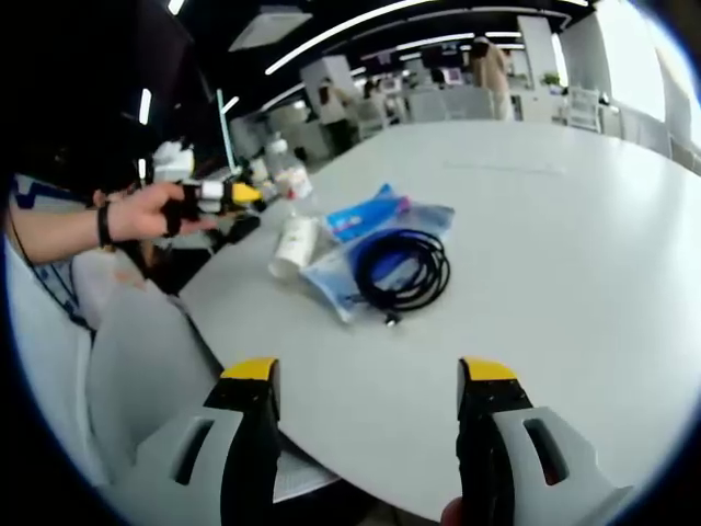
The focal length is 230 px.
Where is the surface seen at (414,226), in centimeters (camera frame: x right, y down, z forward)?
(7.8, -4.4, 32.4)

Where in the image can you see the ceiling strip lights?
[328, 33]

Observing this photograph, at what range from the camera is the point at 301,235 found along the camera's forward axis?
325mm

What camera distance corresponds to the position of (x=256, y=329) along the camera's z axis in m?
0.274

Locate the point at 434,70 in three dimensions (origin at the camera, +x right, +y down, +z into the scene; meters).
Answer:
(1.027, -2.569, 2.315)

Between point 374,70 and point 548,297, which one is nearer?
point 548,297

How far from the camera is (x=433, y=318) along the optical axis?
0.214 meters

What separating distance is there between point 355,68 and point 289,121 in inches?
61.95

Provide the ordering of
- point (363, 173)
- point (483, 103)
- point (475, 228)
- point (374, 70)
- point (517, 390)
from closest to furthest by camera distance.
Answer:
point (517, 390) → point (475, 228) → point (363, 173) → point (483, 103) → point (374, 70)

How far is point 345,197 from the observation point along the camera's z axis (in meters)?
0.498

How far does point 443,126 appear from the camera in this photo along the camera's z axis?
0.822m

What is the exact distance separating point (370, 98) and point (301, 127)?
1721mm

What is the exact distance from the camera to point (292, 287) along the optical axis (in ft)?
1.044

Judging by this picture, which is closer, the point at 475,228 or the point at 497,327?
the point at 497,327

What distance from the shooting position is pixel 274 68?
9.859 feet

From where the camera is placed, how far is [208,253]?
1553mm

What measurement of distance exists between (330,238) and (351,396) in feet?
0.862

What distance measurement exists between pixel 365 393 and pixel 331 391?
32mm
